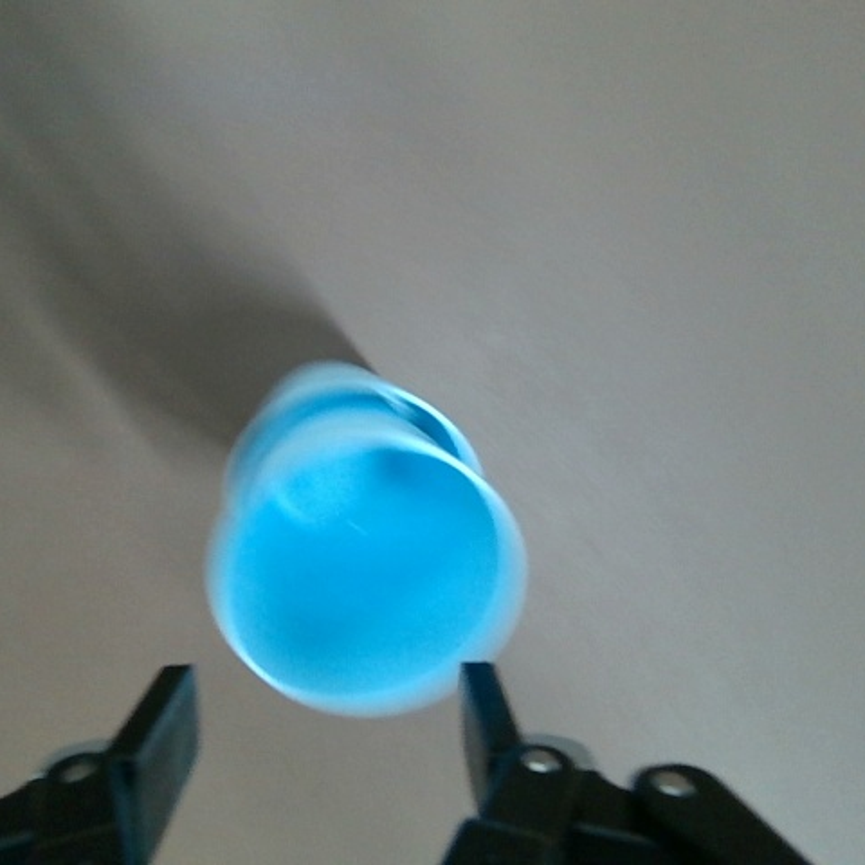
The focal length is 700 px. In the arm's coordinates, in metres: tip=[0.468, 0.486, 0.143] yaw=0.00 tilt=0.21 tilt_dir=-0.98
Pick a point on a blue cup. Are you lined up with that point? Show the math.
Blue cup: at (364, 563)
Going straight down, the gripper lands at: (310, 500)
Offset right in the picture ≈ 0.019 m
Offset up in the picture ≈ -0.021 m
Picture right, in the arm's axes = (cos(yaw), sin(yaw)) = (cos(0.00), sin(0.00)) = (1.000, 0.000)
Picture up, in the arm's axes = (-sin(yaw), cos(yaw)) = (0.000, 1.000)
Move = offset right * picture right + offset up * picture up = 0.019 * (1.000, 0.000) + (-0.021) * (0.000, 1.000) = (0.019, -0.021) m
New position = tip + move = (0.468, 0.486) + (0.019, -0.021) = (0.487, 0.465) m
Distance to move = sqrt(0.019^2 + (-0.021)^2) = 0.028 m
Lined up (within 0.02 m)? 0.028 >= 0.02, so no
